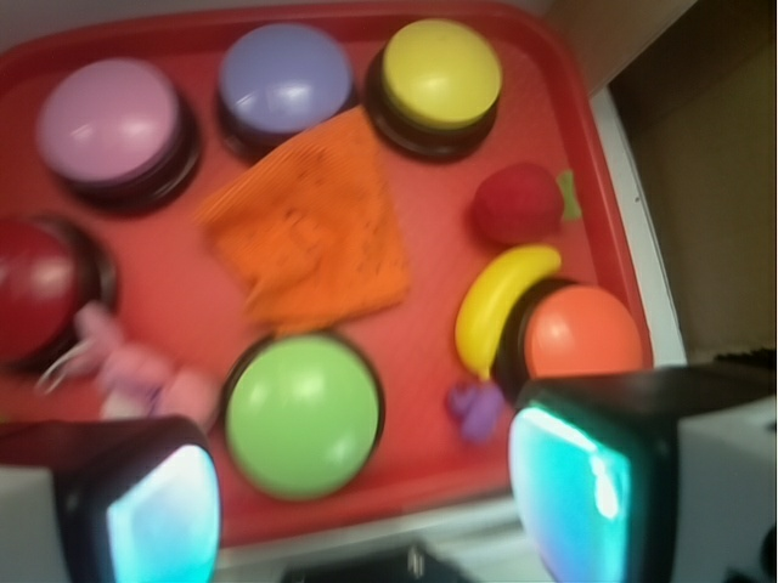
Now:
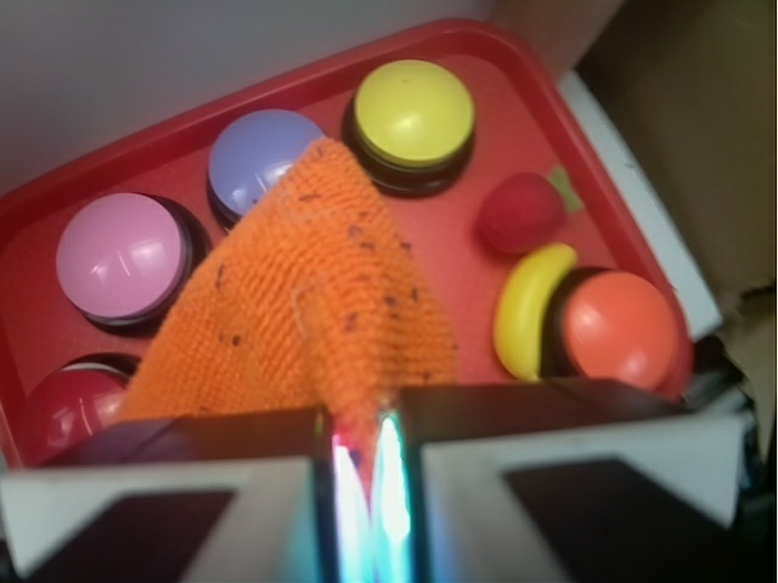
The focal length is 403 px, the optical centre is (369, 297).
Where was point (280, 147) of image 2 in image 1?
[299, 65]
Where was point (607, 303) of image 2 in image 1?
[579, 318]
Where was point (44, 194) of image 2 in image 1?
[55, 51]
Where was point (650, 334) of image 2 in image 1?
[613, 357]
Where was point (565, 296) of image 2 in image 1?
[539, 301]
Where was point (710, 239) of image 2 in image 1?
[697, 292]
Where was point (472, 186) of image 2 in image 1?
[479, 168]
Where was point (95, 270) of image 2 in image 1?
[81, 129]
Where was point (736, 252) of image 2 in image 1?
[719, 309]
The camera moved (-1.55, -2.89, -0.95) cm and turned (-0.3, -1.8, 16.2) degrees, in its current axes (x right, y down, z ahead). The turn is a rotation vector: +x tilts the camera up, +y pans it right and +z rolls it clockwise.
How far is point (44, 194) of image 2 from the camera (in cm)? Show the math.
Same point in image 1: (55, 51)
Lens distortion: too large to triangulate
Depth by eye ~ 23.6 cm
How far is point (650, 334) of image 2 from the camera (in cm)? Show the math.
Same point in image 1: (613, 357)
Lens distortion: too large to triangulate
Depth by eye ~ 22.0 cm
